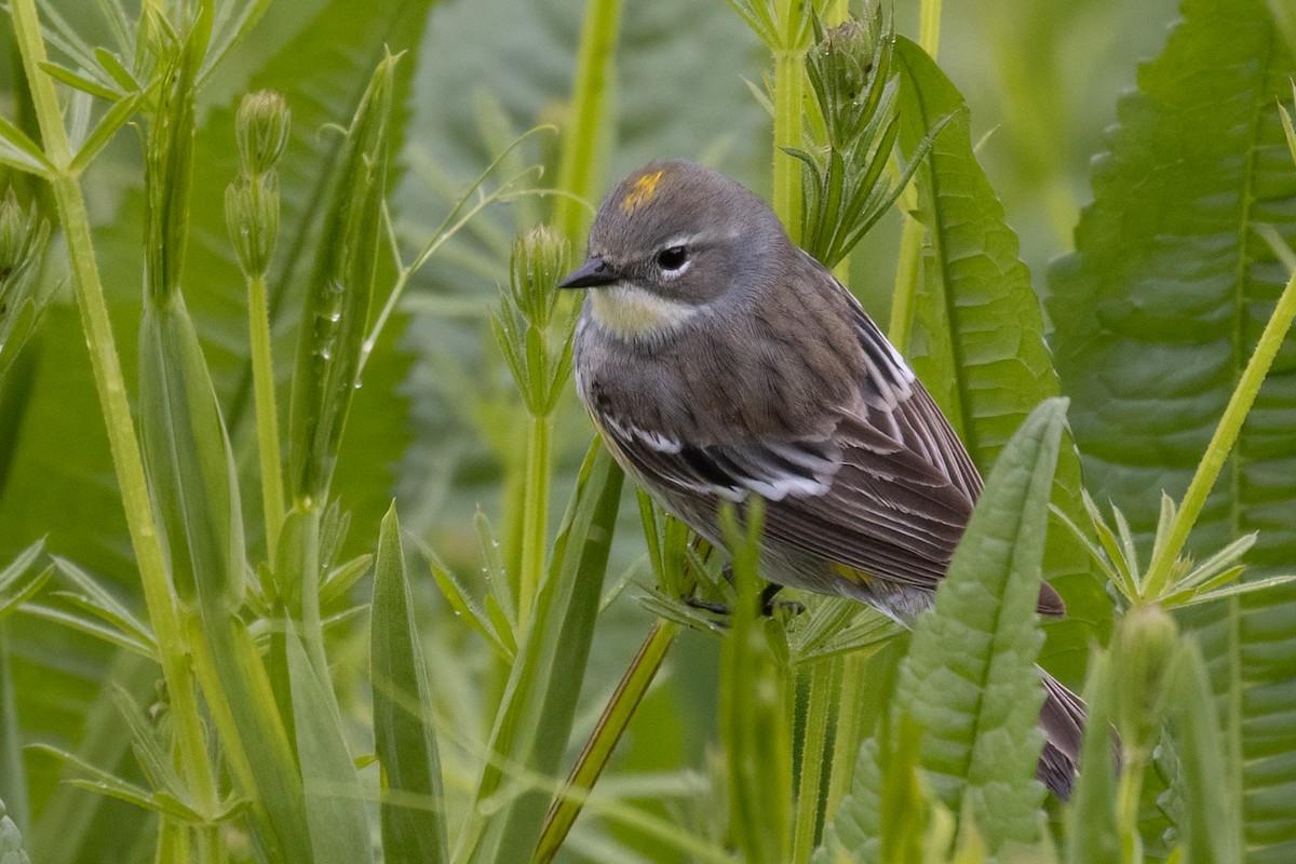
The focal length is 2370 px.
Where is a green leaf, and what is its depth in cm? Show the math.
Position in the image: (989, 333)
Edge pixels: (901, 38), (1082, 675)
Size in the image = √((1082 − 901)² + (675 − 38)²) = 662 px
Actual size ≈ 11.2 cm
Distance from the camera = focal length × actual size ÷ size in the image = 2370 × 11.2 ÷ 662 = 40.1 cm
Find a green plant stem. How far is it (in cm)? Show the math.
Position in the image: (266, 410)
Edge pixels: (258, 273), (273, 558)
Size in the image = √((273 − 258)² + (558 − 273)²) = 285 px
Actual size ≈ 4.3 cm
Distance from the camera = focal length × actual size ÷ size in the image = 2370 × 4.3 ÷ 285 = 35.8 cm
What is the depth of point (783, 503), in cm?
51.3
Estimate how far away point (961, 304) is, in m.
0.403
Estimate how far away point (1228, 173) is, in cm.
42.4
